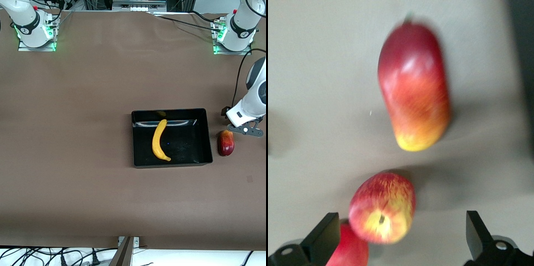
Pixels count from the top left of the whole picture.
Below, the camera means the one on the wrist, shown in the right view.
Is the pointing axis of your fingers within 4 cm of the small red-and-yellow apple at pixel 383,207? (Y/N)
Y.
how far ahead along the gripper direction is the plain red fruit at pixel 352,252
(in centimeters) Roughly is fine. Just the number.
8
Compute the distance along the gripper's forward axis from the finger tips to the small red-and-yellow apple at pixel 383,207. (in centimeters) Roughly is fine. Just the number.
5
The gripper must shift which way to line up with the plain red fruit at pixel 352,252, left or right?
left
